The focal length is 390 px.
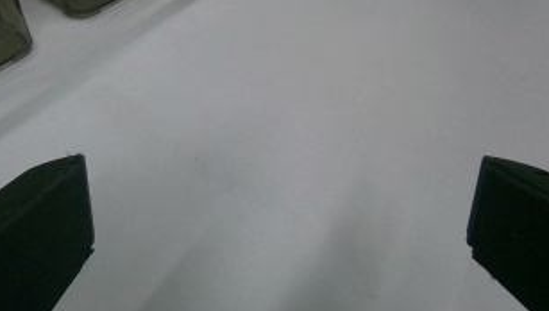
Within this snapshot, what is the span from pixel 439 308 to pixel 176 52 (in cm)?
15.5

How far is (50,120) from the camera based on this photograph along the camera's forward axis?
15.1 centimetres

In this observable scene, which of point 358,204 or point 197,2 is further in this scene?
point 197,2

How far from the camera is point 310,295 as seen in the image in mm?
131

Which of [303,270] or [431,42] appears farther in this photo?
[431,42]

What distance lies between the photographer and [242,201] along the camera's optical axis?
14.7cm

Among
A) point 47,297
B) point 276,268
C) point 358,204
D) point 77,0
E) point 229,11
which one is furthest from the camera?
point 229,11

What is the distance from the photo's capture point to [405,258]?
14.6cm

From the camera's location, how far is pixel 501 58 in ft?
0.781

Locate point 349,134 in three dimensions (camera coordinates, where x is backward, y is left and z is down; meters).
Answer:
(-0.178, -0.033, -0.009)

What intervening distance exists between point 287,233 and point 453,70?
0.473ft

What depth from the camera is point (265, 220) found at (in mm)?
144

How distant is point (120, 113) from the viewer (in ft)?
0.525

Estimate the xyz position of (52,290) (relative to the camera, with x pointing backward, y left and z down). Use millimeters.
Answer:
(-72, 43, 26)

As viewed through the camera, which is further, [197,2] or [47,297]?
[197,2]

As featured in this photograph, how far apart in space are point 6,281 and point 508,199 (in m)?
0.090

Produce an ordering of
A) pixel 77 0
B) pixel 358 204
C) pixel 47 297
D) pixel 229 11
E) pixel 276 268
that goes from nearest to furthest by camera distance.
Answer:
pixel 47 297, pixel 276 268, pixel 358 204, pixel 77 0, pixel 229 11

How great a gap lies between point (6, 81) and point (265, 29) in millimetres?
129

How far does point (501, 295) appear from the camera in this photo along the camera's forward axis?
0.145 metres

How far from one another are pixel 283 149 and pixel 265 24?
0.087 meters

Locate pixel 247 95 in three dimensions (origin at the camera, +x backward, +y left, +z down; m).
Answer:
(-0.180, 0.013, -0.028)

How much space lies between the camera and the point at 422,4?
0.853 ft

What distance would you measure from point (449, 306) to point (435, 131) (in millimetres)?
83
